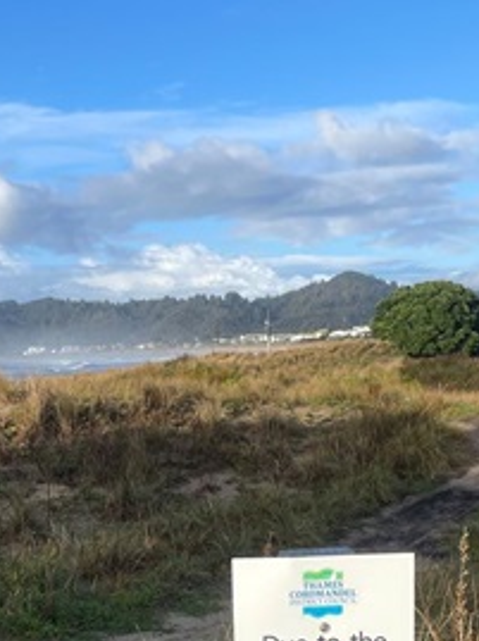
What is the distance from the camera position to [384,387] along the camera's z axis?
24987mm

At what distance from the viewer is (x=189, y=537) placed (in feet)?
39.0

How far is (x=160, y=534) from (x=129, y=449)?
5054 mm

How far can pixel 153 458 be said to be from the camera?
17.0 m

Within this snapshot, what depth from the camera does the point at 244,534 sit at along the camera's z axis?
11.9 meters

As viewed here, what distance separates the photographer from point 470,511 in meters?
13.8

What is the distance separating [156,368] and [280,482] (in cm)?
1219

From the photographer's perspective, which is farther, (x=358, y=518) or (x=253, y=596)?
(x=358, y=518)

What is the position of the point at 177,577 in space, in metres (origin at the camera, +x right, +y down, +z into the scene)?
(-0.55, 2.30, 10.38)

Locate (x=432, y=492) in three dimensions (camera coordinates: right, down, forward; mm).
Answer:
(2547, 2272, 15642)

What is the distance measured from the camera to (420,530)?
43.0ft

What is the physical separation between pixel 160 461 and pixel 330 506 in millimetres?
3638

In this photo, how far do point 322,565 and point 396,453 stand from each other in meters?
15.0

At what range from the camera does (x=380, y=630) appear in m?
2.50

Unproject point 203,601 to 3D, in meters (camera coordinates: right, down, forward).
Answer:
(-0.29, 2.36, 9.72)

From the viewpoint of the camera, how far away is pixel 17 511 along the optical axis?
45.0 feet

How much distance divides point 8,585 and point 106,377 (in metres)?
14.0

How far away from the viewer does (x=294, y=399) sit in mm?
21715

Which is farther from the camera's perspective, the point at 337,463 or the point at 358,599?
the point at 337,463

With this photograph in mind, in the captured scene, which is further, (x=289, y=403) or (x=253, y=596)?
(x=289, y=403)

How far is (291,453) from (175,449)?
5.97ft

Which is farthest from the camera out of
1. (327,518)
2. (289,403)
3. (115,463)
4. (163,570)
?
(289,403)

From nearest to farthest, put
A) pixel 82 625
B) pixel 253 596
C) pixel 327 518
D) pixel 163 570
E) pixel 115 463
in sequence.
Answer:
pixel 253 596 < pixel 82 625 < pixel 163 570 < pixel 327 518 < pixel 115 463
